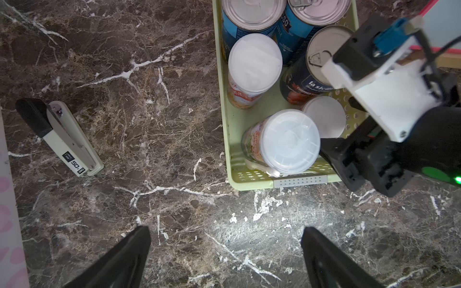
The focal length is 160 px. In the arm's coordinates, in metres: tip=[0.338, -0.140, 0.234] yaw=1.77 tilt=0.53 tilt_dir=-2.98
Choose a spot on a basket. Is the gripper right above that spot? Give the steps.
Basket: at (245, 179)
Spot straight below the gripper: (223, 178)
Offset right in the picture: about 0.035 m
Offset up in the picture: about 0.008 m
Picture right, in the arm's axes = (cos(yaw), sin(yaw)) = (cos(1.77), sin(1.77)) = (-0.198, 0.980)
Picture up, in the arm's axes = (-sin(yaw), cos(yaw)) = (-0.980, -0.198)
Move = offset right * picture right + offset up * picture up = 0.035 * (-0.198, 0.980) + 0.008 * (-0.980, -0.198) = (-0.015, 0.033) m
New position = tip + move = (0.338, -0.140) + (-0.015, 0.033) = (0.323, -0.107) m
Length of the move = sqrt((-0.015)^2 + 0.033^2) = 0.036 m
Lined up (within 0.02 m)? 0.036 >= 0.02, so no
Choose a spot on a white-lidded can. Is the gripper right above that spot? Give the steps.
White-lidded can: at (255, 57)
Spot straight below the gripper: (223, 178)
Offset right in the picture: about 0.039 m
Offset up in the picture: about 0.154 m
Picture right, in the arm's axes = (cos(yaw), sin(yaw)) = (cos(1.77), sin(1.77)) = (-0.198, 0.980)
Picture up, in the arm's axes = (-sin(yaw), cos(yaw)) = (-0.980, -0.198)
Move = offset right * picture right + offset up * picture up = 0.039 * (-0.198, 0.980) + 0.154 * (-0.980, -0.198) = (-0.159, 0.008) m
New position = tip + move = (0.338, -0.140) + (-0.159, 0.008) = (0.179, -0.132) m
Length of the move = sqrt((-0.159)^2 + 0.008^2) = 0.159 m
Lined up (within 0.02 m)? 0.159 >= 0.02, so no
